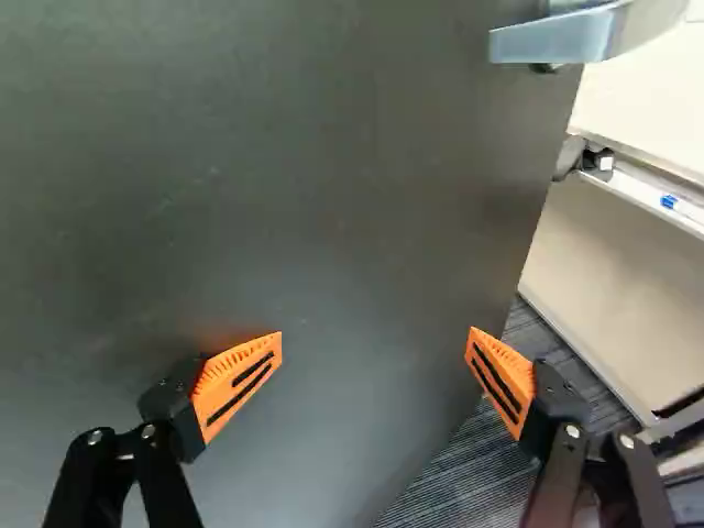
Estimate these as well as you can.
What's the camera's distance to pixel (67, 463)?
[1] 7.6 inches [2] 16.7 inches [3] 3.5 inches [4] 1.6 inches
3
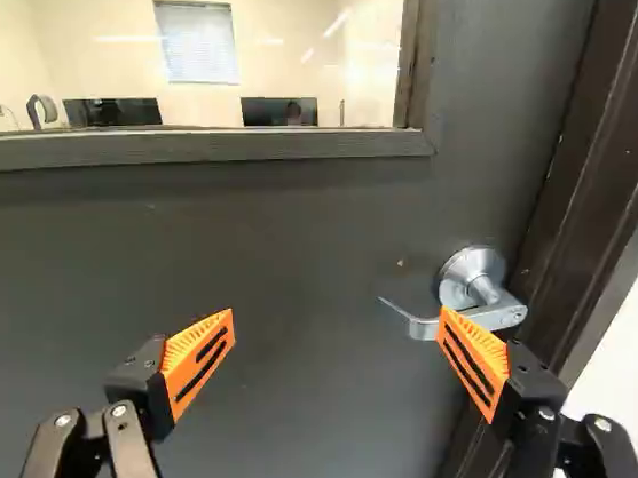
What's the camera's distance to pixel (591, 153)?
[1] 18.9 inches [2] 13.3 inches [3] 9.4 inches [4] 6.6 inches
3
